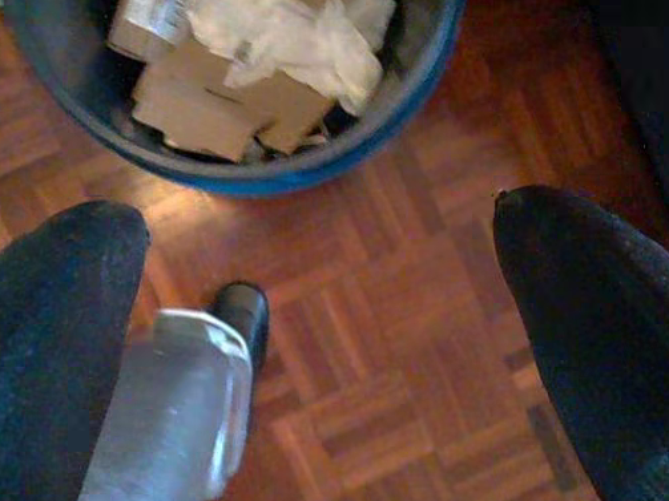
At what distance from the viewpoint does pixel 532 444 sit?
66.9 centimetres

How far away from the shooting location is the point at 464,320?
2.141ft

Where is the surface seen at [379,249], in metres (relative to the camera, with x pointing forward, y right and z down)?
(0.639, 0.053, -0.001)

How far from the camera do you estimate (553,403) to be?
85 millimetres

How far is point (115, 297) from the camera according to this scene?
8.3 centimetres

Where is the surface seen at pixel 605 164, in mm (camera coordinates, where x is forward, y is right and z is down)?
(652, 325, -104)

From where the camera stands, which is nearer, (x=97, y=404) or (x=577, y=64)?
(x=97, y=404)

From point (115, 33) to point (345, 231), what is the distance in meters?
0.314

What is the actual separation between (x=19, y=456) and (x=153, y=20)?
1.557 ft

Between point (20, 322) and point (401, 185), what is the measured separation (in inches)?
23.26

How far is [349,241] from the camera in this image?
0.636 meters

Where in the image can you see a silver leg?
[165, 447]

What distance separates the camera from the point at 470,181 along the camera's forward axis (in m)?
0.642

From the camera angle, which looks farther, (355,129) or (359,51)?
(359,51)

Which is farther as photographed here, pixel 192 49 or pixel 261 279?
pixel 261 279

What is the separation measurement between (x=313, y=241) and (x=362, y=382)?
0.595ft

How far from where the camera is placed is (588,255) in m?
0.074

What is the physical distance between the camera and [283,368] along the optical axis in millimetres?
645
